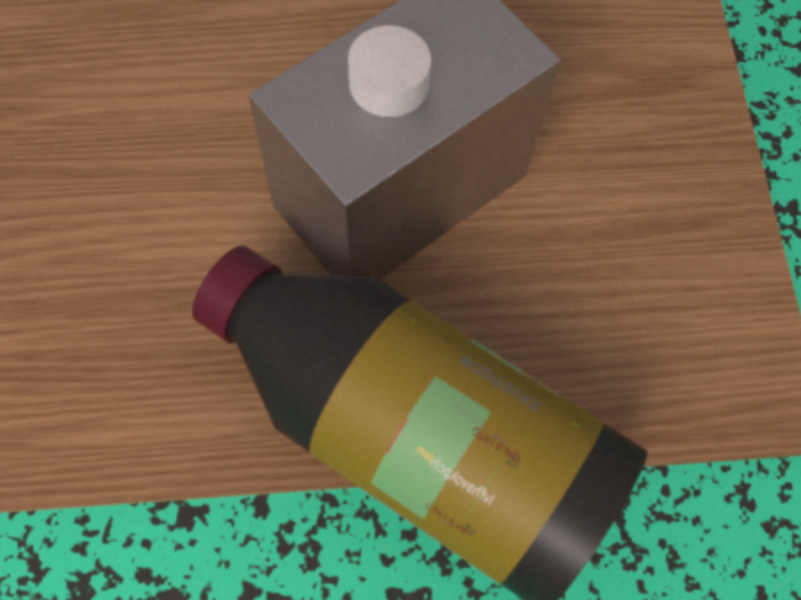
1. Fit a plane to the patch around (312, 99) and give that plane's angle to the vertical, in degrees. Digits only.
90
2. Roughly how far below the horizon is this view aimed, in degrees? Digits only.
66
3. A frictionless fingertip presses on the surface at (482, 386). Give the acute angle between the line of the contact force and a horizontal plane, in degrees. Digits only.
69
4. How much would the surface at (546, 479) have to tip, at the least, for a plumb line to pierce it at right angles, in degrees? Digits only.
6
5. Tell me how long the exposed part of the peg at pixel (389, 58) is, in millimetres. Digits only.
11
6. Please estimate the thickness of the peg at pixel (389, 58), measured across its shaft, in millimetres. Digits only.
25
